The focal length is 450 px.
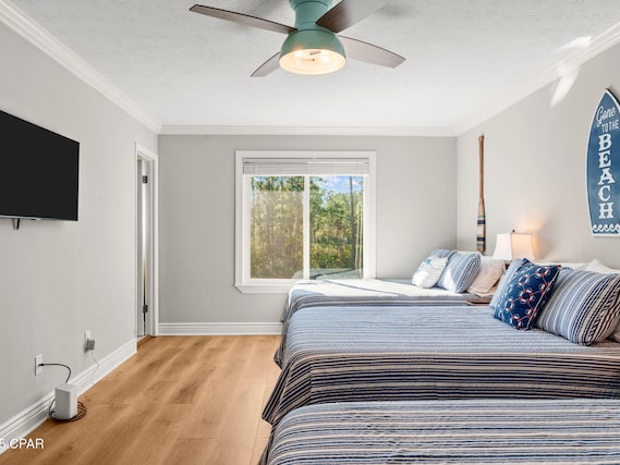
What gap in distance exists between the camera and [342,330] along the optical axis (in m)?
2.46

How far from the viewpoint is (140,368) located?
391 cm

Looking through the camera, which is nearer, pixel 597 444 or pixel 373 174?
pixel 597 444

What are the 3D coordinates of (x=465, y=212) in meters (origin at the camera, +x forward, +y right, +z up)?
(5.02, 1.76, 0.22)

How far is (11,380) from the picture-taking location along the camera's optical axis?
8.27ft

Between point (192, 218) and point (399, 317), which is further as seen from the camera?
point (192, 218)

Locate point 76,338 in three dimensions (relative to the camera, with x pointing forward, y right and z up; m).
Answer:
(3.27, -1.70, -0.77)

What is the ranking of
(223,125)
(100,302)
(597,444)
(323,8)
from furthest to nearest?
1. (223,125)
2. (100,302)
3. (323,8)
4. (597,444)

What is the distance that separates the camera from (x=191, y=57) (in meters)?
3.12

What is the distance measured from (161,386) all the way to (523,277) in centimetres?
272

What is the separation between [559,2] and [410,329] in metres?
1.94

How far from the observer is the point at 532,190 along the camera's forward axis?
142 inches

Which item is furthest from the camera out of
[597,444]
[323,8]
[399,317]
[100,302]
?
[100,302]

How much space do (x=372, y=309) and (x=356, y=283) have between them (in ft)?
5.16

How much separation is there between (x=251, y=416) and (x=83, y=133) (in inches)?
94.3

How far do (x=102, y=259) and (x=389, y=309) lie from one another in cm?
239

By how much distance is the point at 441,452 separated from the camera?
3.70 ft

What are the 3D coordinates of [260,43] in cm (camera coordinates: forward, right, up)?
(289, -32, 123)

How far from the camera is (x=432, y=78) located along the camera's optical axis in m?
3.54

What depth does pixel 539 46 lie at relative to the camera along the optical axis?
2.92 metres

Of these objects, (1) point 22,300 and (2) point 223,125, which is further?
(2) point 223,125

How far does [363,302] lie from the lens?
11.1 feet

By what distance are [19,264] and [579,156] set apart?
361 cm
